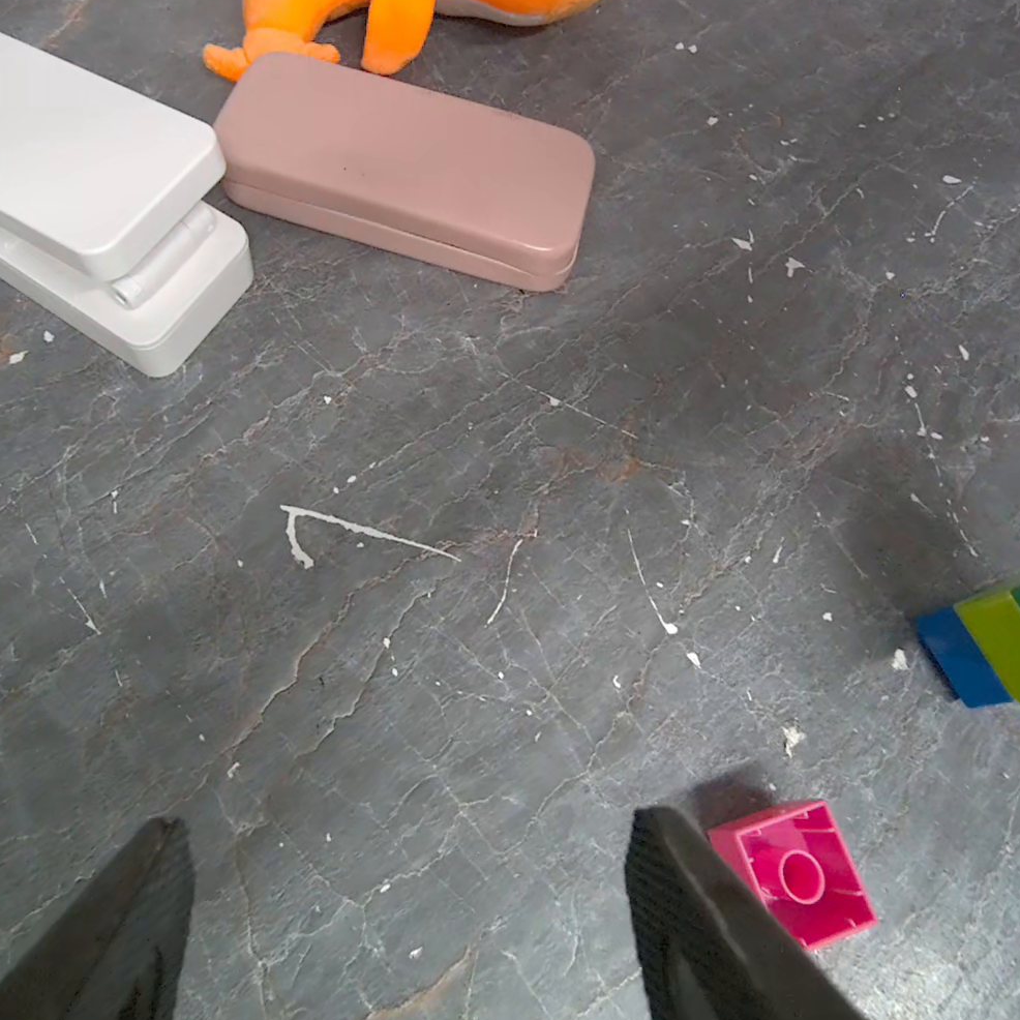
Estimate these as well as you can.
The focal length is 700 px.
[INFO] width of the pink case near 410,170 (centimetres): 6.9
